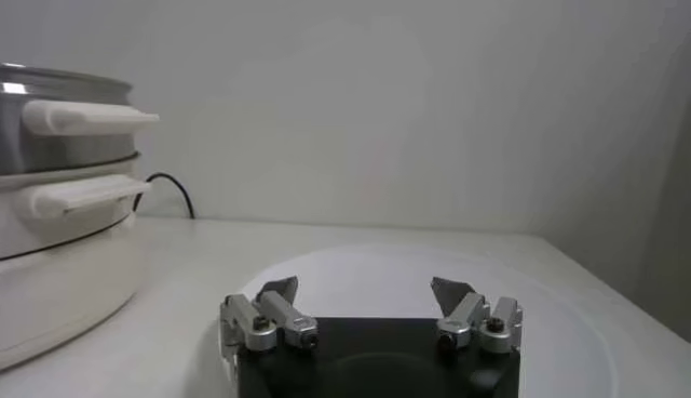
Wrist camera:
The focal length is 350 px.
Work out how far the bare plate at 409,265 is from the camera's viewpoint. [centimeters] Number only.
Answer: 44.4
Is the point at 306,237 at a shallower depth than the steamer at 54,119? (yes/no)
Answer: No
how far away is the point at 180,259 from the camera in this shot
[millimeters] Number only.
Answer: 489
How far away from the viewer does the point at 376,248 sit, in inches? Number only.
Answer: 18.2
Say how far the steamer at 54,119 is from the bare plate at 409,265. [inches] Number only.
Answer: 14.7
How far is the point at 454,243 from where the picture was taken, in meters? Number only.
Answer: 0.579
